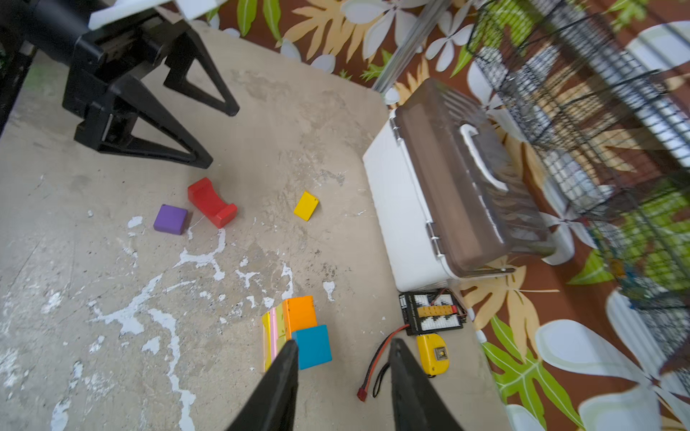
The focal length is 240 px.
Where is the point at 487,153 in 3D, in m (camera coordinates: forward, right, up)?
(0.403, 0.238, 0.094)

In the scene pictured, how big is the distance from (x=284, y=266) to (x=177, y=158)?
207mm

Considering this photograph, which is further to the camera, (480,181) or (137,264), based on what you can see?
(480,181)

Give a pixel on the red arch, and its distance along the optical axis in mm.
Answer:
(212, 201), 351 mm

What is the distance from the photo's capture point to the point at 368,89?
0.772m

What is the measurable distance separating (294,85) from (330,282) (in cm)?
45.2

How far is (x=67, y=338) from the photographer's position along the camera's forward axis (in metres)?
0.234

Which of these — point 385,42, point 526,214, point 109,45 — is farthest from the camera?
point 385,42

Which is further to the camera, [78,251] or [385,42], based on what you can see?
[385,42]

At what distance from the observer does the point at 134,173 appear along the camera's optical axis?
0.328 metres

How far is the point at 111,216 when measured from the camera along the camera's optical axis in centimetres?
29.4

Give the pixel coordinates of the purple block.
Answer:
(171, 219)

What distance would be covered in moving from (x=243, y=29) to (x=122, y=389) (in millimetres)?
701

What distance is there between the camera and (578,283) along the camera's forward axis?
41.2 cm

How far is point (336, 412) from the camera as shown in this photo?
31.9 cm

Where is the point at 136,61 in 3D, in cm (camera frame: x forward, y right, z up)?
(20.4, -17.6, 12.0)

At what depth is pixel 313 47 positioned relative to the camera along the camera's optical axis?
68.7cm

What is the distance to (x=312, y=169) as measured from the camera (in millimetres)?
493

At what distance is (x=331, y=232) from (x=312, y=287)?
0.104m
